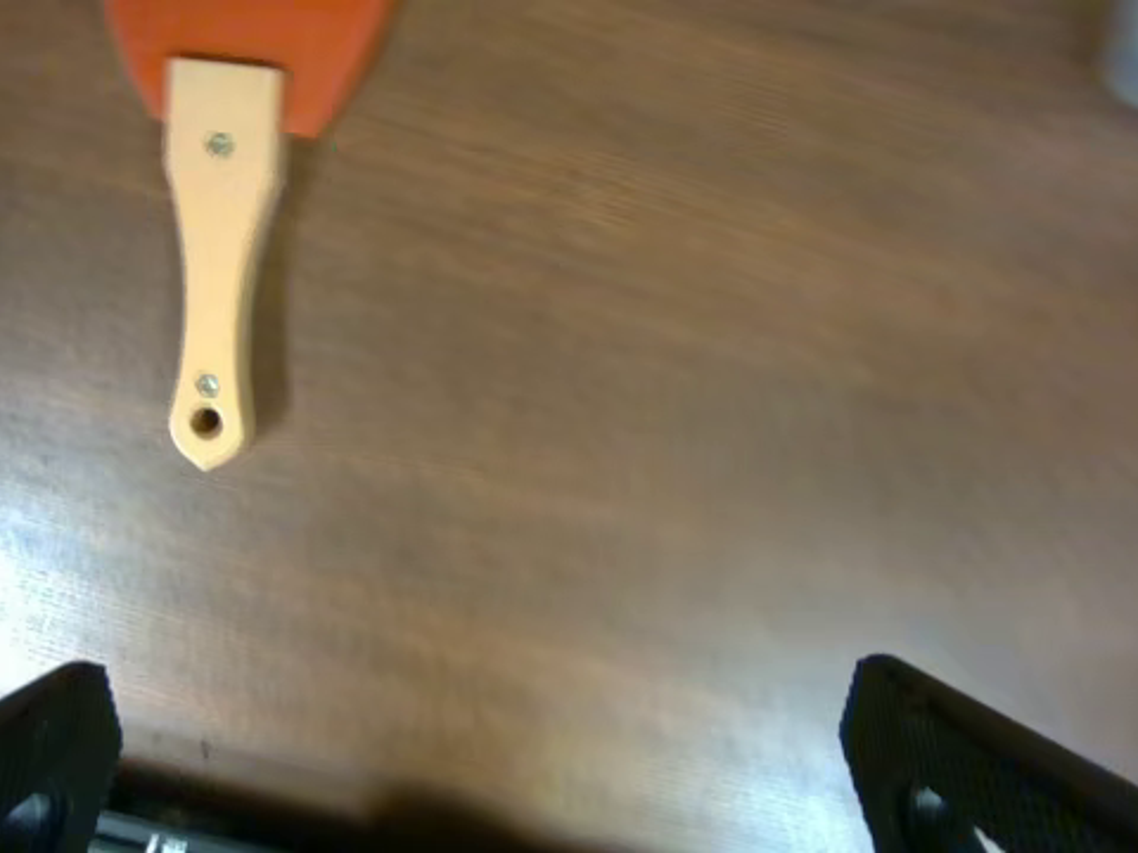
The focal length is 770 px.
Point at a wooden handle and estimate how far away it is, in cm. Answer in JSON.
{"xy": [224, 140], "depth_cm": 23.9}
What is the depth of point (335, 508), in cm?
27.7
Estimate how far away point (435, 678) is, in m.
0.288
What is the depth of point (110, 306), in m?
0.265
